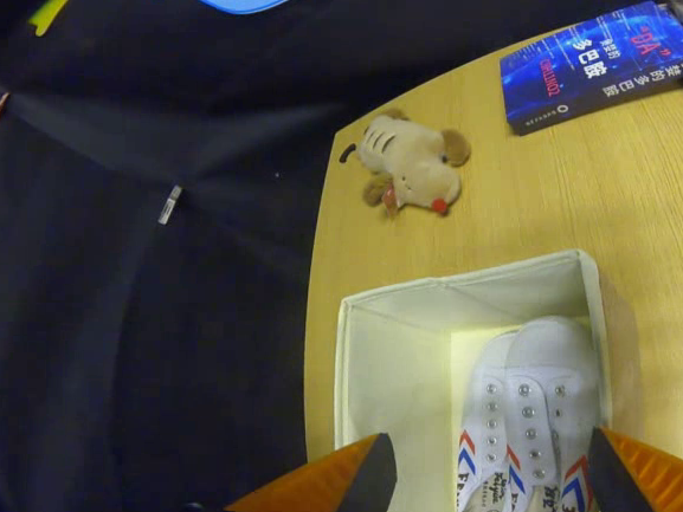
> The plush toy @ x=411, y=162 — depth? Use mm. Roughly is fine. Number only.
502
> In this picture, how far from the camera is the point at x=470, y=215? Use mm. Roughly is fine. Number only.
463
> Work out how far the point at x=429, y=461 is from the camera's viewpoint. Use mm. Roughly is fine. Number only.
322
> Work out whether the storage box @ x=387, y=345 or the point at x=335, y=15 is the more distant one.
point at x=335, y=15
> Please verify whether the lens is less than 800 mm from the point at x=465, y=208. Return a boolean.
true
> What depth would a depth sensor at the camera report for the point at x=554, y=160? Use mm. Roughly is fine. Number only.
396
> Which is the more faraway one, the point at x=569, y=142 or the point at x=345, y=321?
point at x=569, y=142
